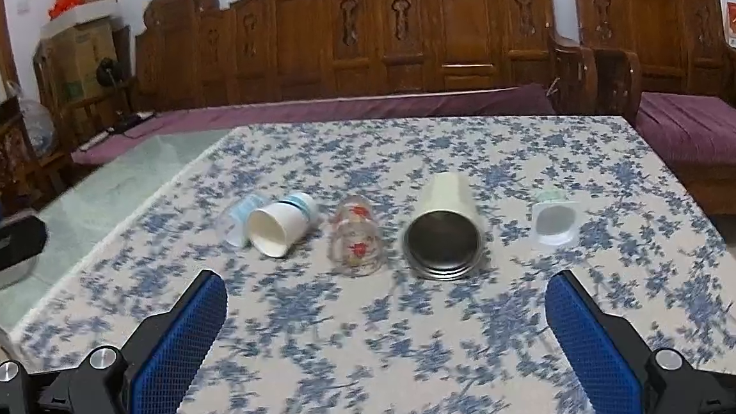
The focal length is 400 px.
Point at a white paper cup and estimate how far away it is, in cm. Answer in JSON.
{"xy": [276, 226], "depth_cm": 48.6}
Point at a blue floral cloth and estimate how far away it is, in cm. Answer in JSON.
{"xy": [389, 406], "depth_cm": 29.3}
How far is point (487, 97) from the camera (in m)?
1.35
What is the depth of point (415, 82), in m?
1.53
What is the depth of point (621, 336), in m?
0.08
